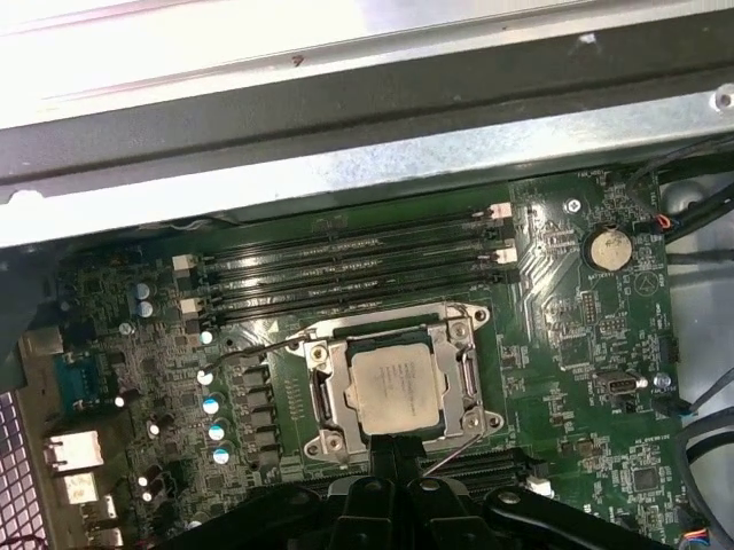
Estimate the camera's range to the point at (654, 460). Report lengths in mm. Around 237 mm
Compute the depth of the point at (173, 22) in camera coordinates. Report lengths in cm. Around 24.0 cm
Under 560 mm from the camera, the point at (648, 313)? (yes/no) Yes
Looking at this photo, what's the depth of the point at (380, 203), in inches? Around 8.8 in
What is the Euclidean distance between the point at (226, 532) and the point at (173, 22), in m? Around 0.251 m
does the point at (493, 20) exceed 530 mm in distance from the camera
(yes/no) No
